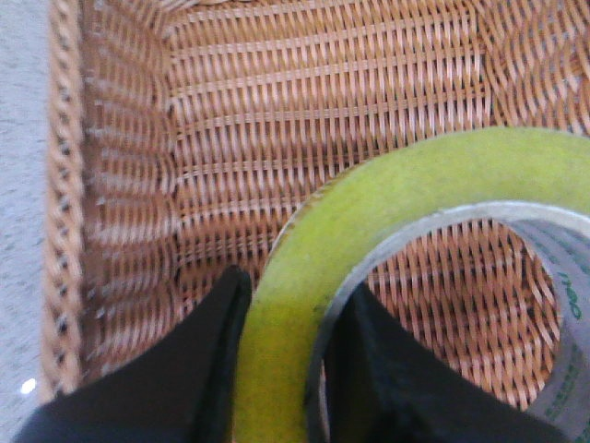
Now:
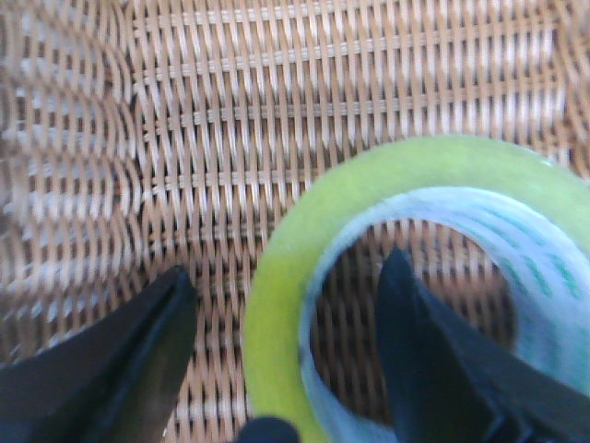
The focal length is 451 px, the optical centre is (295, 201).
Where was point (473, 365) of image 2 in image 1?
on the gripper
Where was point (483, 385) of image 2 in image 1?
on the gripper
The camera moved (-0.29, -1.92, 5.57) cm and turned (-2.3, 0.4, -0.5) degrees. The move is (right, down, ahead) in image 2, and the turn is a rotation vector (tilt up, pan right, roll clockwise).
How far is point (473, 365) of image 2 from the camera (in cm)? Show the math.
Match in image 1: it moves with the camera, so can't triangulate
Depth by eye ≈ 7.5 cm
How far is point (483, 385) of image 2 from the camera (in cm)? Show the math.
Match in image 1: it moves with the camera, so can't triangulate
Depth by eye ≈ 7.1 cm
